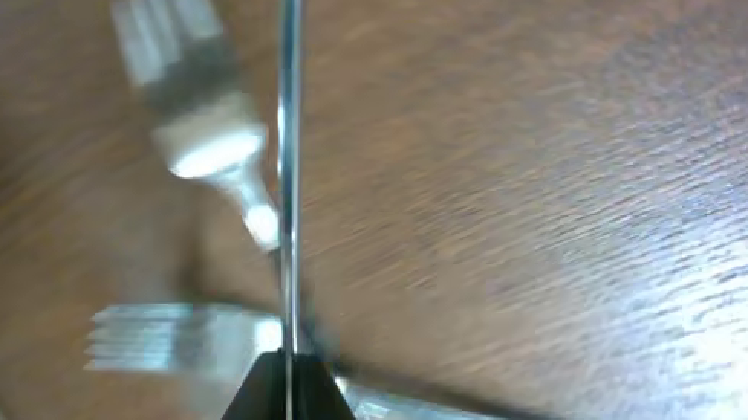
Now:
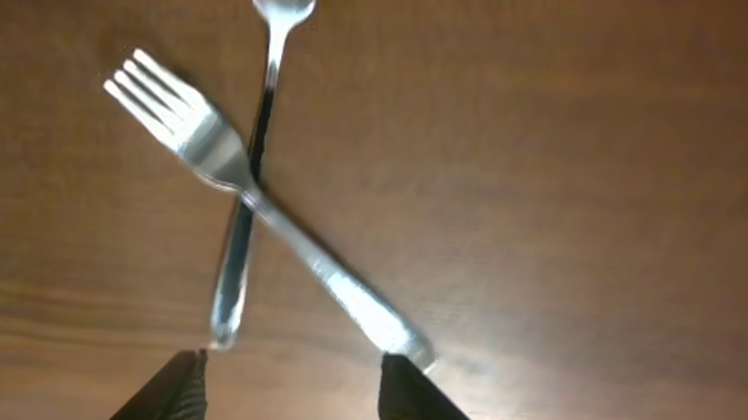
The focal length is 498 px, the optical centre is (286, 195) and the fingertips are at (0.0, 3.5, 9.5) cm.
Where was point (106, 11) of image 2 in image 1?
[70, 260]
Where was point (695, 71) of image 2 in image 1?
out of view
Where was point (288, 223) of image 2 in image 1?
[405, 403]
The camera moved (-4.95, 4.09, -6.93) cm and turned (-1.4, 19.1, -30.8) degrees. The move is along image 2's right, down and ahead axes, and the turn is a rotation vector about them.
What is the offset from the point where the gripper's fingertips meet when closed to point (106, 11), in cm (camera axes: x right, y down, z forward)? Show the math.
Same point in image 1: (70, 260)
Lens distortion: small
Corrected for the turn = (70, 260) rotated by (1.4, -19.1, 30.8) degrees = (-163, 62)
Disparity in x = -163 − 106 = -269 px
Pixels from centre = -163 − 286 = -449 px
Depth = (focal length × move right − pixels from centre × move ahead) ÷ disparity = (498 × (-4.95) − (-449) × (-6.93)) ÷ (-269) = (-2465.1 − 3111.57) ÷ (-269) = -5576.67 ÷ (-269) = 20.7 cm
Right of the camera = (x − centre x) × depth ÷ focal length = (106 − 286) × 20.7 ÷ 498 = -7.5 cm
Down from the camera = (y − centre y) × depth ÷ focal length = (11 − 195) × 20.7 ÷ 498 = -7.6 cm
From the fingertips = (right, down, depth) − fingertips = (-7.5, -7.6, 20.7) − (0.0, 3.5, 9.5) = (-7.5, -11.1, 11.2) cm
Between the fingers? no
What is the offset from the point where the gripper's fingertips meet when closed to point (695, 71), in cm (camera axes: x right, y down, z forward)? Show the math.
Same point in image 1: out of view, so can't triangulate
Depth ≈ 20.6 cm
Right of the camera ≈ 17.2 cm
Down from the camera ≈ -5.2 cm
From the fingertips = (right, down, depth) − fingertips = (17.2, -5.2, 20.6) − (0.0, 3.5, 9.5) = (17.2, -8.7, 11.1) cm
Between the fingers? no
